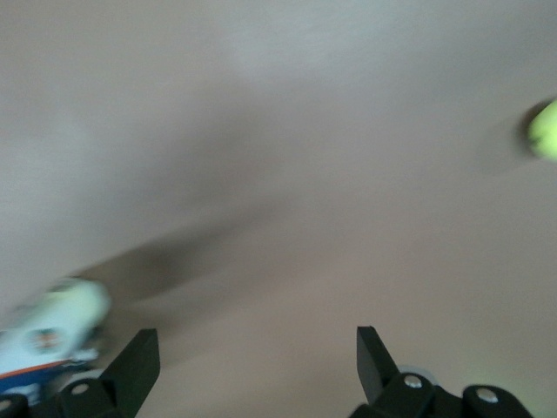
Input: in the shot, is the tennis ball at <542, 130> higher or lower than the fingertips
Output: higher
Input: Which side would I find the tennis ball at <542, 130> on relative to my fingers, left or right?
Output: right
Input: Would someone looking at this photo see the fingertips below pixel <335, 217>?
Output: yes
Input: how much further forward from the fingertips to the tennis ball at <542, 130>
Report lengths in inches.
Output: ~9 in
